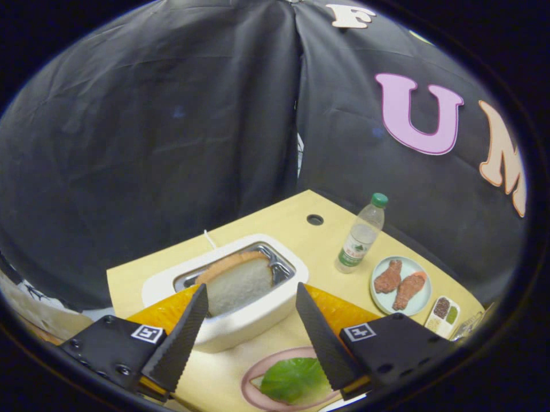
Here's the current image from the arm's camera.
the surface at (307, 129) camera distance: 68.9 cm
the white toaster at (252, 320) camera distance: 16.2 cm
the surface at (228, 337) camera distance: 15.7 cm
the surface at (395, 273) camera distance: 37.3 cm
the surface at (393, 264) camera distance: 40.0 cm
